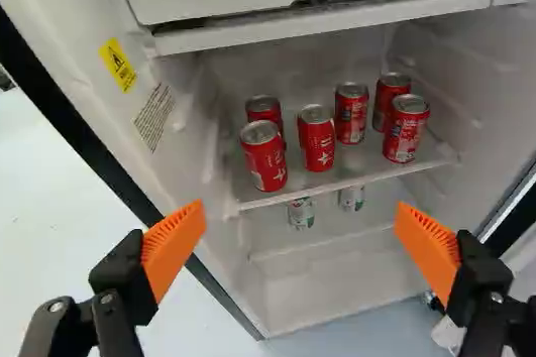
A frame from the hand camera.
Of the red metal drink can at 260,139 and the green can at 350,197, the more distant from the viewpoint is the green can.
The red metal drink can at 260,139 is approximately 5.4 centimeters in width.
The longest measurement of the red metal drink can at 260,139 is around 10.9 centimeters.
